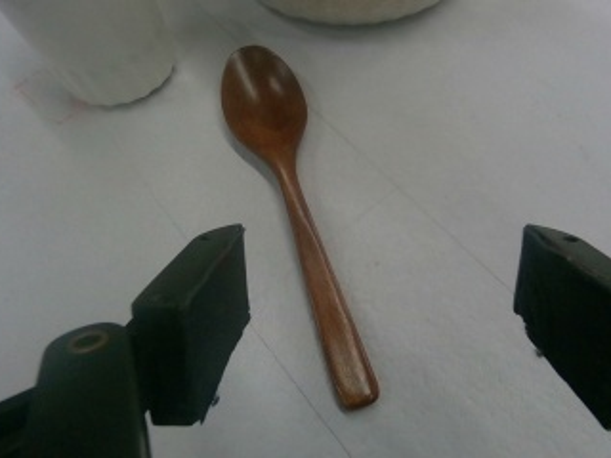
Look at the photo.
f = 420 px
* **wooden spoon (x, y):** column 298, row 205
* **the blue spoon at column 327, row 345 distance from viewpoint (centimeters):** Blue spoon not visible
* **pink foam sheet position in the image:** Not found
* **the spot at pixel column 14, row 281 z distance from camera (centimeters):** 19.2
